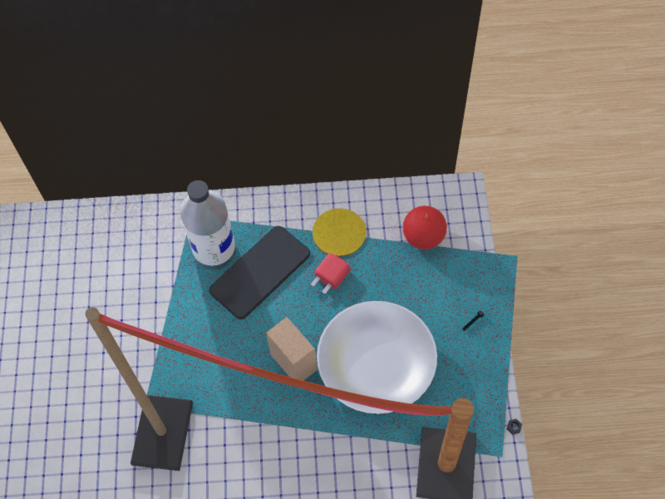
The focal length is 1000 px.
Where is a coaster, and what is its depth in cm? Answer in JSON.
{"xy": [339, 232], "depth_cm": 160.4}
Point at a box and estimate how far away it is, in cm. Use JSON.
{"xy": [292, 350], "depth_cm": 142.3}
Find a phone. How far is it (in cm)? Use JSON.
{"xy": [259, 272], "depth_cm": 157.0}
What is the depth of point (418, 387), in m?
1.464
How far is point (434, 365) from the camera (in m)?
1.466
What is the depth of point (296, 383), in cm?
118.5
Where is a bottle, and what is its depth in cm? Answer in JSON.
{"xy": [208, 226], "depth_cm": 146.3}
